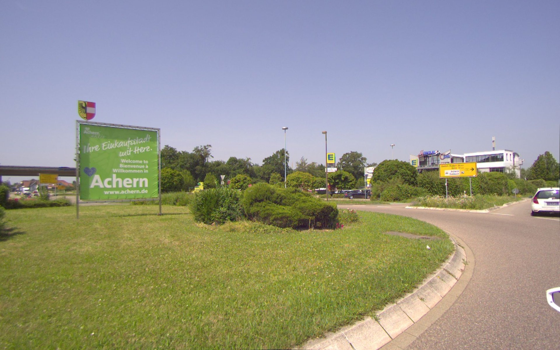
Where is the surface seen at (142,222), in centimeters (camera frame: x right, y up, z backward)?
(-422, -130, -866)

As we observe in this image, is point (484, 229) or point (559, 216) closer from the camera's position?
point (484, 229)

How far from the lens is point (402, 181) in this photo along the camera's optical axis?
37904 mm

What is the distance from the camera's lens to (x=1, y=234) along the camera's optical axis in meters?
6.45

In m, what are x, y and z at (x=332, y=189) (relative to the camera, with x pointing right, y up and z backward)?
(9.91, -2.31, -56.49)

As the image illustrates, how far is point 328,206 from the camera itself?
8754mm

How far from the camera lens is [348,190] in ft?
164

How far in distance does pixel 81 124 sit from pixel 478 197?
27.0 m

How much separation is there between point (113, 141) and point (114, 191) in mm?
1743

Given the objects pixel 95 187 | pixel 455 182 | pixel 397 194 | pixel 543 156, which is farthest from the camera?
pixel 543 156

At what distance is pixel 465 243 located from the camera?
24.9 ft

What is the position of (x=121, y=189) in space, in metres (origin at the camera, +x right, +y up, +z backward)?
(-5.86, -0.43, -10.50)

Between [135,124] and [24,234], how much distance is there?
5297 mm

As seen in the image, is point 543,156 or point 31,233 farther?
point 543,156

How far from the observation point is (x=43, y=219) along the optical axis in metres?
8.59

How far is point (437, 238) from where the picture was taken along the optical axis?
22.8ft

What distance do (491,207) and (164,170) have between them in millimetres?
46193

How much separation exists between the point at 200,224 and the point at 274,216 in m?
2.58

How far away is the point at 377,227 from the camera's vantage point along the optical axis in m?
8.81

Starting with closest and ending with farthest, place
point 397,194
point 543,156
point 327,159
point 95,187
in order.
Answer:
point 95,187
point 397,194
point 327,159
point 543,156

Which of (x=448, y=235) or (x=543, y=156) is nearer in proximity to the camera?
(x=448, y=235)

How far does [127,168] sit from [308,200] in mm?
6883

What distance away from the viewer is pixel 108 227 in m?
7.71
